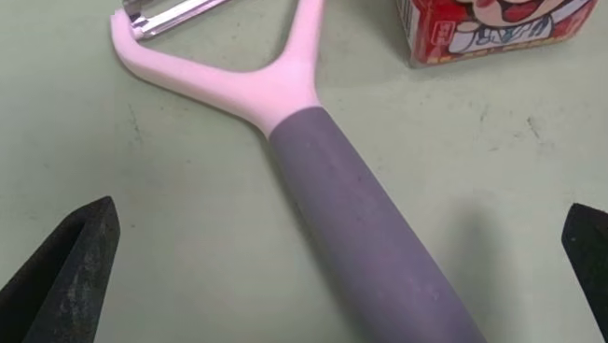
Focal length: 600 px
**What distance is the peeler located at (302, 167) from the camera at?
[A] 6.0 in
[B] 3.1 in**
[A] 6.0 in

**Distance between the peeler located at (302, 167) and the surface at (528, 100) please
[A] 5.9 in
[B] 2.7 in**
[B] 2.7 in

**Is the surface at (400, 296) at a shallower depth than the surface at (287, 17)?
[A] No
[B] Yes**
[B] Yes

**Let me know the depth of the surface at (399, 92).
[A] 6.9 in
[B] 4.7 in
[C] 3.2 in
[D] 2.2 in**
[A] 6.9 in

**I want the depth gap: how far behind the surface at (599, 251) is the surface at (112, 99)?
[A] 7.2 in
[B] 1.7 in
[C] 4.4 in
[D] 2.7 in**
[D] 2.7 in

